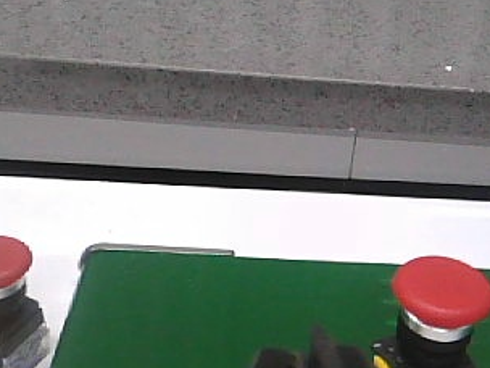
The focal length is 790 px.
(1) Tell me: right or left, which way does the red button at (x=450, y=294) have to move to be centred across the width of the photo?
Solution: Left.
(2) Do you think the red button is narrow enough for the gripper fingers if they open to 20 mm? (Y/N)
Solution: N.
